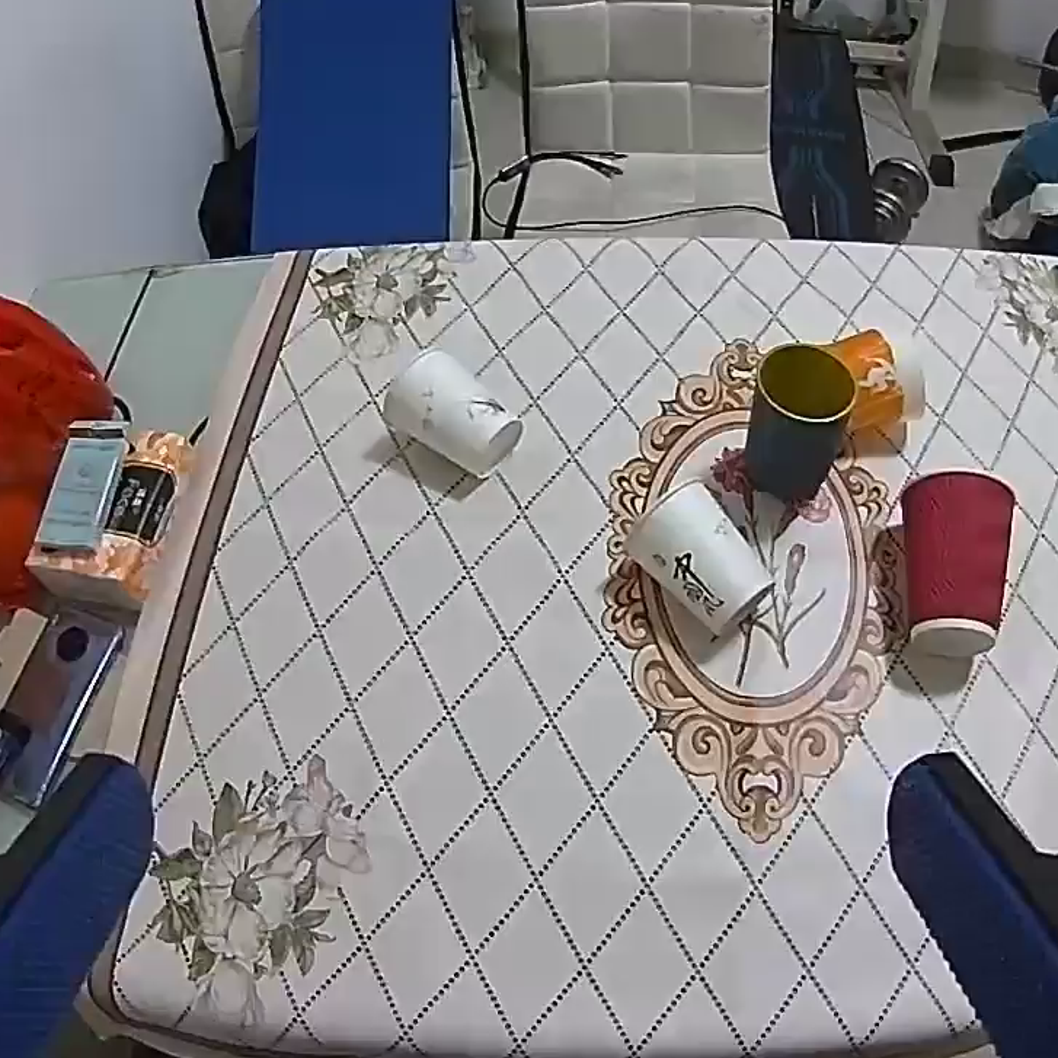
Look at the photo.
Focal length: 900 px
Since the red ribbed paper cup @ (x=953, y=565) won't move, the white printed cup @ (x=699, y=558) must go to the right in the image to meet it.
To reach the orange cup @ (x=878, y=379), the white printed cup @ (x=699, y=558) would have to move horizontally in the image, toward the right.
In this shot, the vertical image direction of the red ribbed paper cup @ (x=953, y=565) with respect to the orange cup @ (x=878, y=379) is down.
In image terms, the vertical direction the orange cup @ (x=878, y=379) must move to reach the white printed cup @ (x=699, y=558) is down.
